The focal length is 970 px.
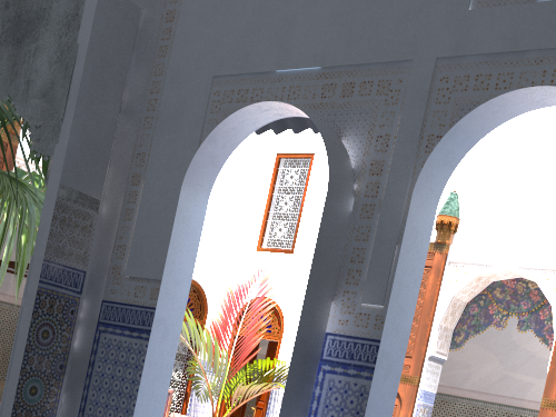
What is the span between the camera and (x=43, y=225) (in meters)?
3.77

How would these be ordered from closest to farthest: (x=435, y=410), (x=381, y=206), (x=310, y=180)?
(x=381, y=206), (x=310, y=180), (x=435, y=410)

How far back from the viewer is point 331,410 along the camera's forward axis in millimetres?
3061

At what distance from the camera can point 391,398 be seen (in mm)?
2915

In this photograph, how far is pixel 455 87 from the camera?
3136 mm

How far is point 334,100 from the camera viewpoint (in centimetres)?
342

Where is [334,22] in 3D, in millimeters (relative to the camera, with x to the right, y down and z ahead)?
(184, -609, 3509)

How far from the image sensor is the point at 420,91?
3203mm

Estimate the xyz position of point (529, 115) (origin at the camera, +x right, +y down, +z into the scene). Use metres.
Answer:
(2.01, -0.71, 8.28)

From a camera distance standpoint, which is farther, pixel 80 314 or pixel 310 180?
pixel 310 180

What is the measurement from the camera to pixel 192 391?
9285 millimetres

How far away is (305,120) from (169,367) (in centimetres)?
140

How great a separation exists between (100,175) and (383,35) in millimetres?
1323

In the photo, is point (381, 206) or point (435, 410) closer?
point (381, 206)

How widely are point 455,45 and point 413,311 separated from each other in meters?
0.83

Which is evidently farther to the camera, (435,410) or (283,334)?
(435,410)

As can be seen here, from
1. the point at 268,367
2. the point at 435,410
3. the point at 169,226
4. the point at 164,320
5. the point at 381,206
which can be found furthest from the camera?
the point at 435,410

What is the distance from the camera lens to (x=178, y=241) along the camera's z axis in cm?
355

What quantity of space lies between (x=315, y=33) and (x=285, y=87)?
0.66ft

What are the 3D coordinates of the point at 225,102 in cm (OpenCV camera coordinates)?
(-20, -38, 375)

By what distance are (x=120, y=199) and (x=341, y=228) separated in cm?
116

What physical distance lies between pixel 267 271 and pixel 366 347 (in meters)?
5.76

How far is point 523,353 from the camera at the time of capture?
10138 millimetres
